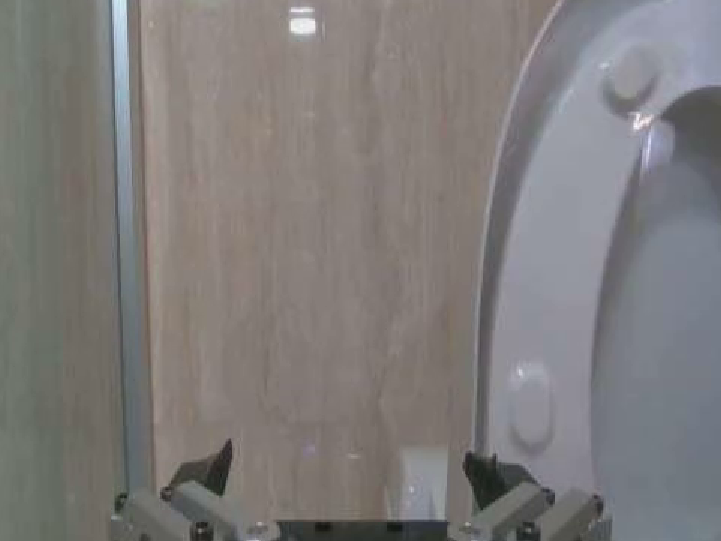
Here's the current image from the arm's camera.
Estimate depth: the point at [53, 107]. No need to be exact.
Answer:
Around 29 inches
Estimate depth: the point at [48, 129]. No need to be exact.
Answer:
Around 29 inches
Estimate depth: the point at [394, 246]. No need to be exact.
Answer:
Around 30 inches
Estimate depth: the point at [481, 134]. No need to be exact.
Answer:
Around 31 inches
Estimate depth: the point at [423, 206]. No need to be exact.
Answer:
Around 31 inches
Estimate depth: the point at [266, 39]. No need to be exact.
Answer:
Around 31 inches
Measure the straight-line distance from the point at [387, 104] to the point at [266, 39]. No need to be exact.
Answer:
Around 8 inches
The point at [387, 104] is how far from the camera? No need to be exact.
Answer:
Around 31 inches
